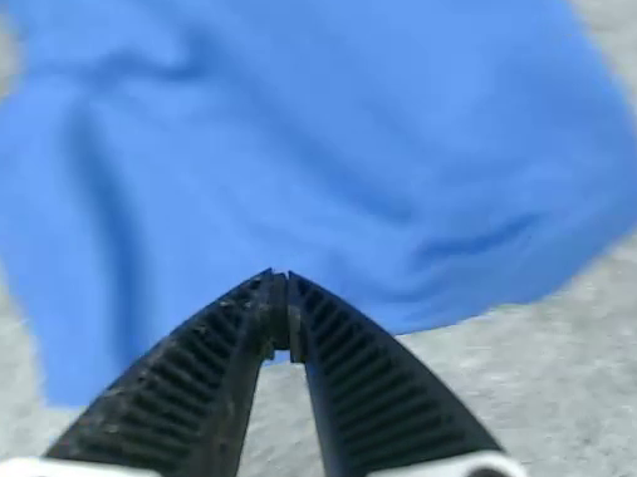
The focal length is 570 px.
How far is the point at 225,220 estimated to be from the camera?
20.1 cm

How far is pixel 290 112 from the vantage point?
0.19 meters

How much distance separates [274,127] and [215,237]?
45mm

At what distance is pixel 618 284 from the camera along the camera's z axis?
0.734 feet

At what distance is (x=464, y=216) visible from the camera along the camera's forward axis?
20.7 cm

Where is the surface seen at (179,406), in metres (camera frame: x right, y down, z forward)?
(-0.022, 0.027, 0.092)

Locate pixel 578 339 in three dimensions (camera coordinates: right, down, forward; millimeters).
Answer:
(104, 40, 233)

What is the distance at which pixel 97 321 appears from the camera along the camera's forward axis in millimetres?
215

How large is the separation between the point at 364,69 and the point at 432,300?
0.296 ft

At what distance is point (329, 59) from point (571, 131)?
0.09 meters

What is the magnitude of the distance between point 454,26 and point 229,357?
5.19 inches

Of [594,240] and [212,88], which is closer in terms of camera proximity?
[212,88]

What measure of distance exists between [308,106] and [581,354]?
0.492 ft

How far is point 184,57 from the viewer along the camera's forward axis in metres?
0.18

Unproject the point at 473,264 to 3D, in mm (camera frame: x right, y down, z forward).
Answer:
(57, 10, 214)

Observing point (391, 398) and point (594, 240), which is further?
point (594, 240)

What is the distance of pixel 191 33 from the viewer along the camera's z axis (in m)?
0.18

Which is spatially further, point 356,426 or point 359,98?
point 359,98

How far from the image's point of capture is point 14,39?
0.17 metres

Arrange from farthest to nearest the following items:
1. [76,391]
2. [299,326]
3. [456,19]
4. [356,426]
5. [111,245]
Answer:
[76,391], [111,245], [456,19], [299,326], [356,426]

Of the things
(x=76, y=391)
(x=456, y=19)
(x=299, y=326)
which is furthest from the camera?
(x=76, y=391)

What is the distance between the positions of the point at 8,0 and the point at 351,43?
0.10 m

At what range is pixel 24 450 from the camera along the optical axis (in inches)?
9.29
